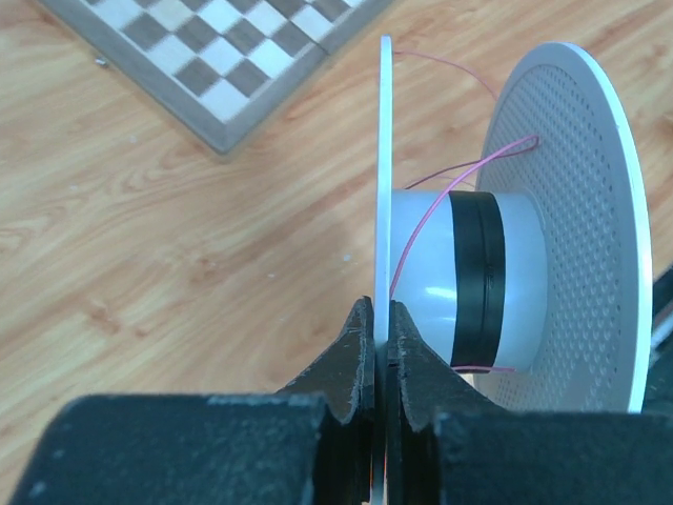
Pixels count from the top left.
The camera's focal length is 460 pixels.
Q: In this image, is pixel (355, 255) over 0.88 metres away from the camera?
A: No
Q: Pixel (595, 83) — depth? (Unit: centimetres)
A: 12.5 centimetres
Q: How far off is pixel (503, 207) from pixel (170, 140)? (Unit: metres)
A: 0.349 metres
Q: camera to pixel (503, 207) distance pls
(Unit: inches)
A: 6.6 inches
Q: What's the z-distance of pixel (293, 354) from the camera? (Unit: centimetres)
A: 40.1 centimetres
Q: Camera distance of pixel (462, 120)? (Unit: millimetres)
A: 471 millimetres
